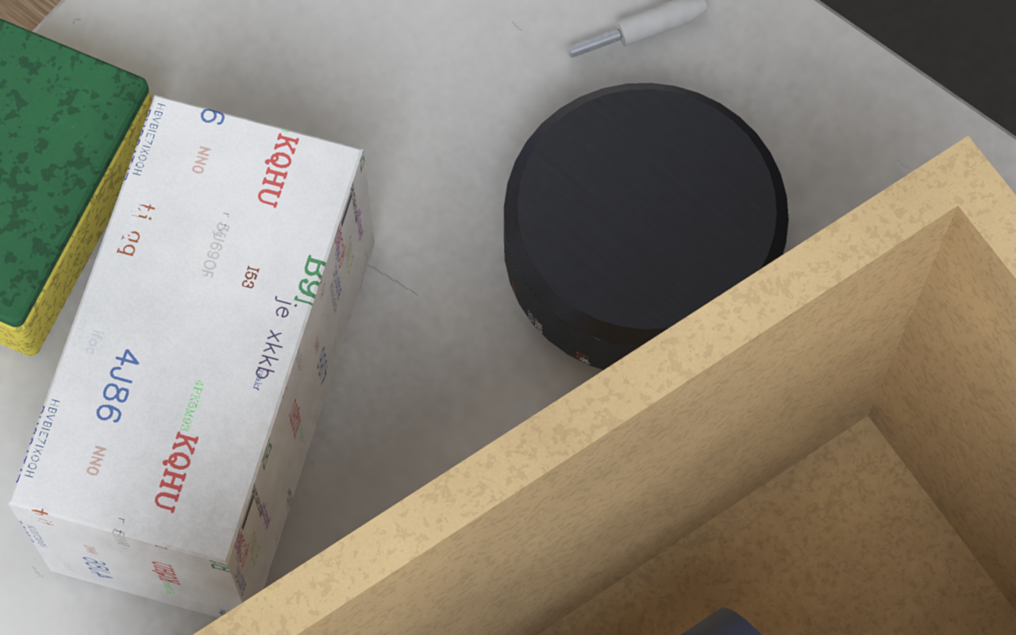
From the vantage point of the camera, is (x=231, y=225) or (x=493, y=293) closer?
(x=231, y=225)

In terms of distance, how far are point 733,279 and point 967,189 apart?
0.475ft

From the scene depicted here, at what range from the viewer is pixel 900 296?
27.04 inches

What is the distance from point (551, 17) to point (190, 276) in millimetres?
172

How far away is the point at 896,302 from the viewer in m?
0.690

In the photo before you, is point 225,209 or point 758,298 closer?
point 758,298

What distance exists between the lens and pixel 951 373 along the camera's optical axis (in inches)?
28.01

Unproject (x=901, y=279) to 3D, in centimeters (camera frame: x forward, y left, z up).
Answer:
(67.0, -10.0, 1.0)

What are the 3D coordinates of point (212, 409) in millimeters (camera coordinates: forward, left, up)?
(723, 81, -25)

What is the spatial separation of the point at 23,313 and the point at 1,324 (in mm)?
11

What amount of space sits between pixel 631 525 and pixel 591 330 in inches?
2.93

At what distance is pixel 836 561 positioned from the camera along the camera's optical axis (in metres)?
0.782

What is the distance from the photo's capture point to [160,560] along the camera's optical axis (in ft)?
2.387

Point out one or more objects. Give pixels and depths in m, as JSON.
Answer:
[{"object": "plug", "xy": [643, 25], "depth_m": 0.836}, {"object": "can", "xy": [636, 216], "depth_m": 0.785}]

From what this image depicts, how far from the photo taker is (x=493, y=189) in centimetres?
82.6

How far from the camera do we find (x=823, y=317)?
655mm

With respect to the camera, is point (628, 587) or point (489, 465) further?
point (628, 587)

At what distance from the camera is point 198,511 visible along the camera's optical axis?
2.340 ft
